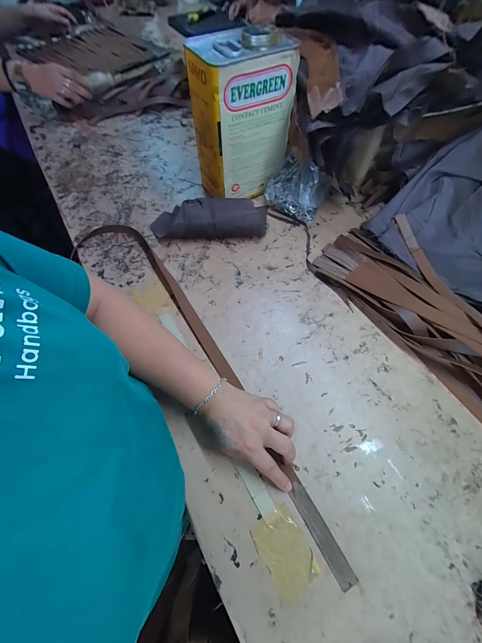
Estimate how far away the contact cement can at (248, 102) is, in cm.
49.8
